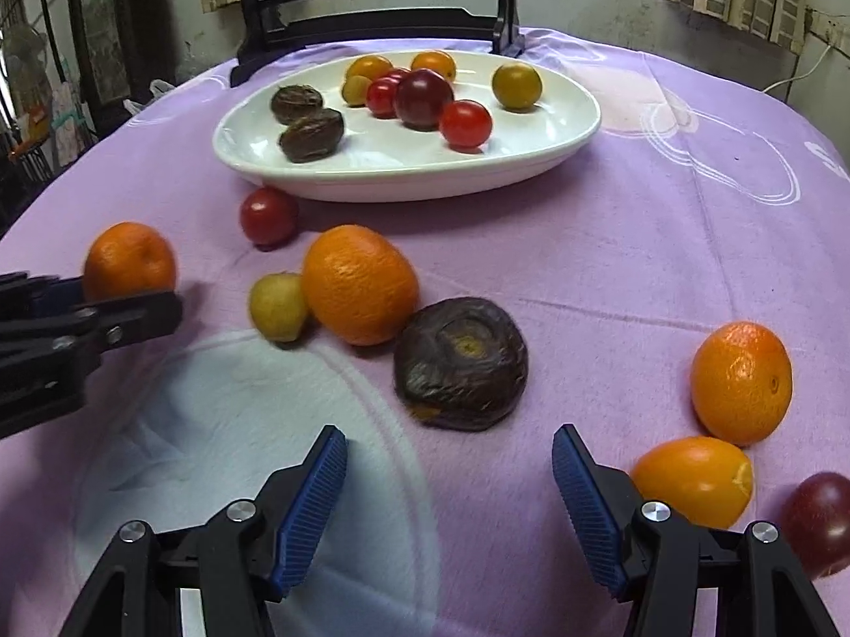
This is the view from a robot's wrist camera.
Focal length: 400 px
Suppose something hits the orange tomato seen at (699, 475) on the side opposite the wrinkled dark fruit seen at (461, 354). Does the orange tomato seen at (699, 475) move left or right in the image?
Left
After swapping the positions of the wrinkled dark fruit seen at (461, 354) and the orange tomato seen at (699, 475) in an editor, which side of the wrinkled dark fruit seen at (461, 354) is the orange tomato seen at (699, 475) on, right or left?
Left
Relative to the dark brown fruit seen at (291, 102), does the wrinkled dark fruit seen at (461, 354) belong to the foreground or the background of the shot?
The foreground
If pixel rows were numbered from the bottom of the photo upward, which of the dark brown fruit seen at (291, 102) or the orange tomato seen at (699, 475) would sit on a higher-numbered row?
The dark brown fruit
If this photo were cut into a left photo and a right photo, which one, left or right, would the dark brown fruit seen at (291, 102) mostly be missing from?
Right
